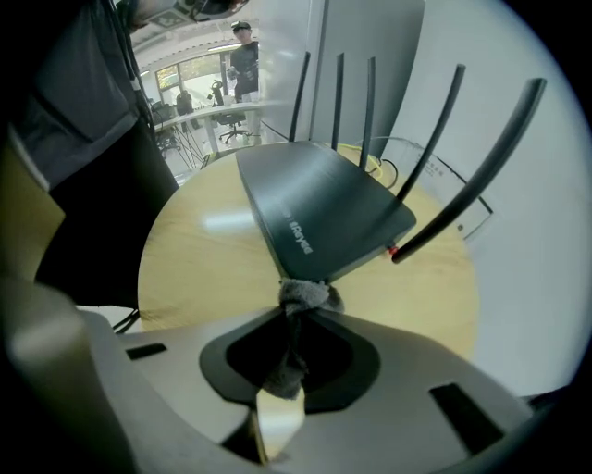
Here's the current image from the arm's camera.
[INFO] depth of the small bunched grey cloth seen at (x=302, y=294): 4 in
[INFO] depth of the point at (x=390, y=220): 5 in
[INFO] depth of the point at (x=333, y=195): 6 in
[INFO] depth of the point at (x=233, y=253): 6 in
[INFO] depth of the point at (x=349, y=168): 8 in
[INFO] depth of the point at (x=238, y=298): 5 in
